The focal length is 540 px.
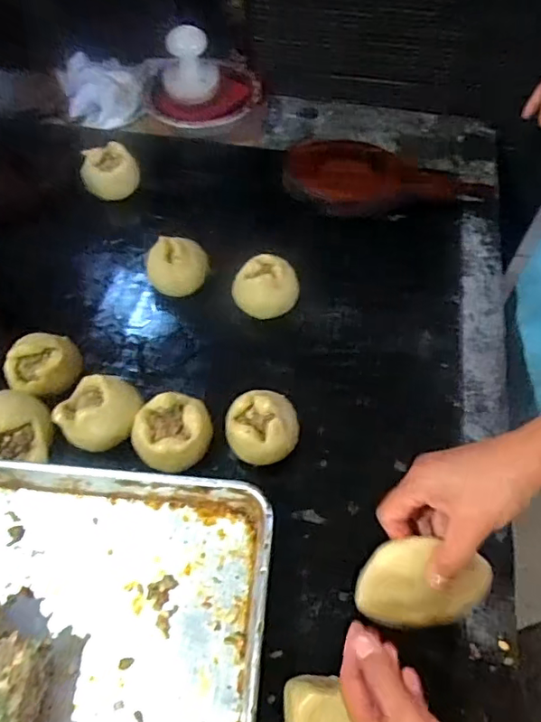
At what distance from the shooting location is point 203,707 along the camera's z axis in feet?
1.46

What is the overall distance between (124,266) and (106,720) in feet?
1.66

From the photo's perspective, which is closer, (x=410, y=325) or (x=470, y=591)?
(x=470, y=591)

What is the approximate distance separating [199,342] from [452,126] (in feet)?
1.98

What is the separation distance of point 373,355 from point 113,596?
37.9 centimetres

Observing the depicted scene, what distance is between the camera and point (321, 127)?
36.37 inches

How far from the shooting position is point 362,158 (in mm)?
798

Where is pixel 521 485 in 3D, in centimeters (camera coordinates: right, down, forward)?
(17.2, 8.6, 37.4)

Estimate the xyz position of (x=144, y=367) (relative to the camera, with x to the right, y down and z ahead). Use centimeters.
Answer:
(-15.0, 0.8, 64.7)

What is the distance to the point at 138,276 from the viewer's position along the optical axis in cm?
70.8

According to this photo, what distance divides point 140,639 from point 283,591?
0.439 feet

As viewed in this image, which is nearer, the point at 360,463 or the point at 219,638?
the point at 219,638

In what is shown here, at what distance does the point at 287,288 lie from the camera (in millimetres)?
651

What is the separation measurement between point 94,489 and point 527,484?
389 mm

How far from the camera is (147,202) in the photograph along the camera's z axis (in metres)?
0.78

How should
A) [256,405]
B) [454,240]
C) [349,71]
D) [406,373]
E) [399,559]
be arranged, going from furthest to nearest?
[349,71]
[454,240]
[406,373]
[256,405]
[399,559]

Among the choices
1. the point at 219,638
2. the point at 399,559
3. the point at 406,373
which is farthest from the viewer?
the point at 406,373

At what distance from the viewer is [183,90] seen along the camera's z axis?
825 mm

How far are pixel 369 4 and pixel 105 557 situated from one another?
87.5cm

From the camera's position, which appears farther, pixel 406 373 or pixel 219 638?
pixel 406 373

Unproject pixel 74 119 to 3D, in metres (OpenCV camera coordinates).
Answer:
(-0.321, -0.395, 0.887)

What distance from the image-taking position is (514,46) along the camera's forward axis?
2.936ft

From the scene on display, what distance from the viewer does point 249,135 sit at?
0.88 m
